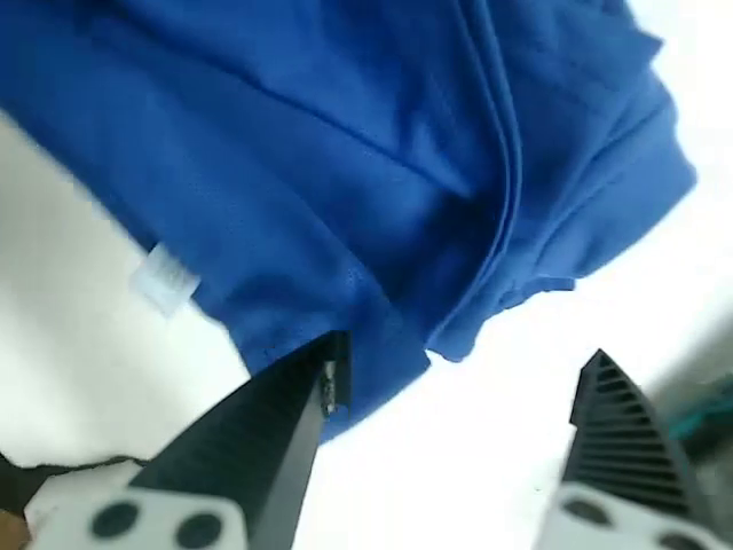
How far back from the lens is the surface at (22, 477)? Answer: 240 millimeters
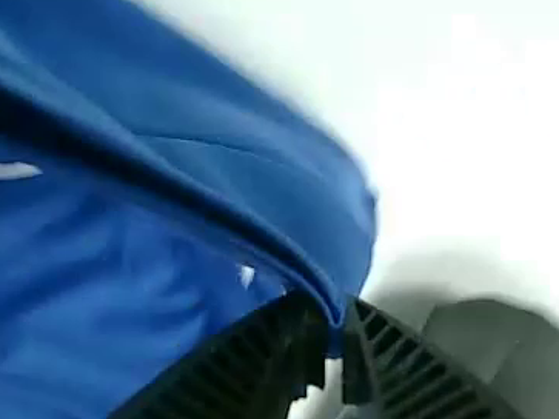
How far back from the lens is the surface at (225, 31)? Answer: 287 millimeters
